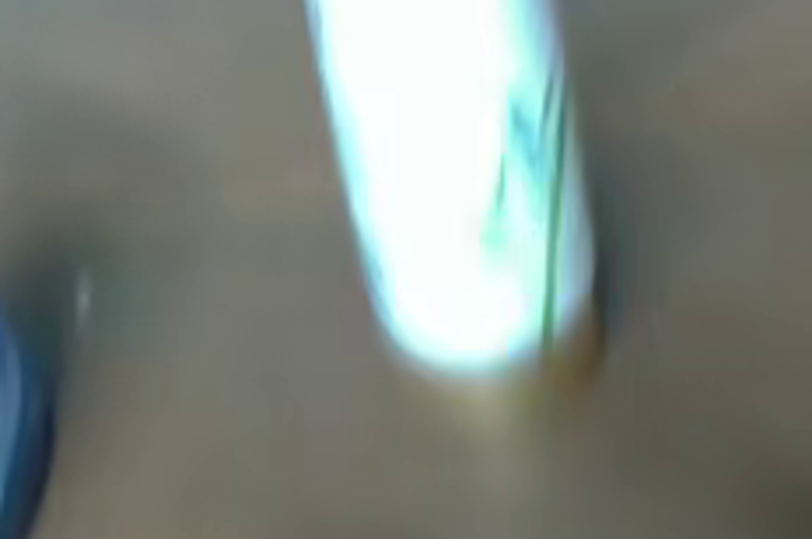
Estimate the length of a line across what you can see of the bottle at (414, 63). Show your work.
True size ≈ 4.0 cm
Edges: (325, 82), (558, 34)
Apparent size = √((558 − 325)² + (82 − 34)²) = 238 px
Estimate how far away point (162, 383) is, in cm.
28.1
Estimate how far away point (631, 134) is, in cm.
30.8
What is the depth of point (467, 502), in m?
0.25
